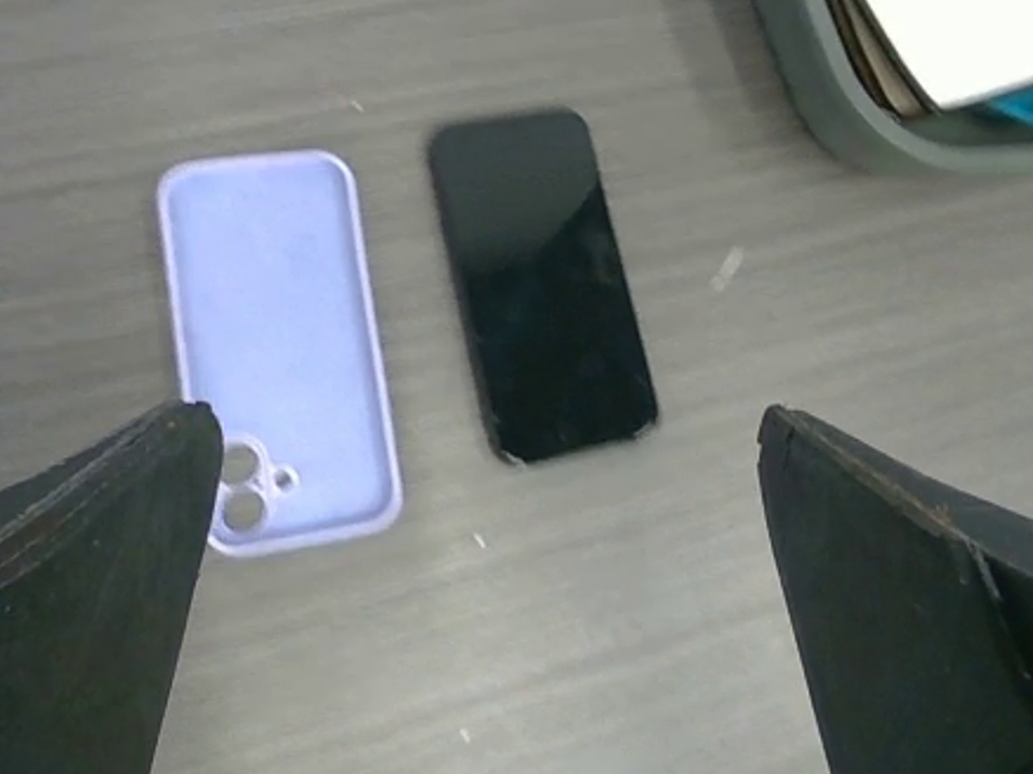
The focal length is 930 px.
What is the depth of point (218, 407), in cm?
35.6
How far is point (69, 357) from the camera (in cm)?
35.1
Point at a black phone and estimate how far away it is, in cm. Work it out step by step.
Location: (541, 284)
Edge pixels: (503, 117), (579, 448)
Apparent size = √((579 - 503)² + (448 - 117)²) = 340 px
Actual size ≈ 14.3 cm
Depth = focal length × actual size / apparent size = 930 × 14.3 / 340 = 39.1 cm
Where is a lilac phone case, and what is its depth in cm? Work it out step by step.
Location: (267, 284)
Edge pixels: (249, 157), (307, 545)
Apparent size = √((307 - 249)² + (545 - 157)²) = 392 px
Actual size ≈ 15.5 cm
Depth = focal length × actual size / apparent size = 930 × 15.5 / 392 = 36.8 cm
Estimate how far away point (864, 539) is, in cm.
10.7
